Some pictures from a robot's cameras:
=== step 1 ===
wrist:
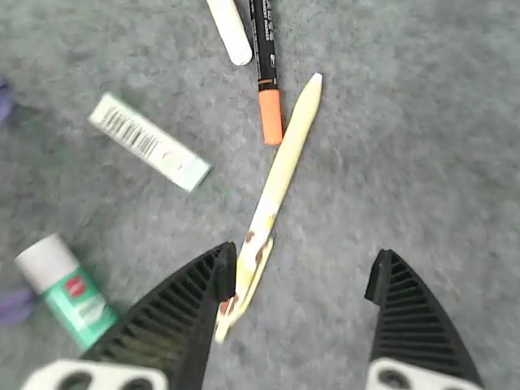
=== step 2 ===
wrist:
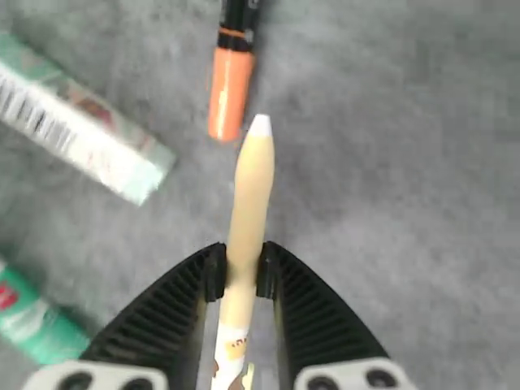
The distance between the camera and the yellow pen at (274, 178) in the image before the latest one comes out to 188mm.
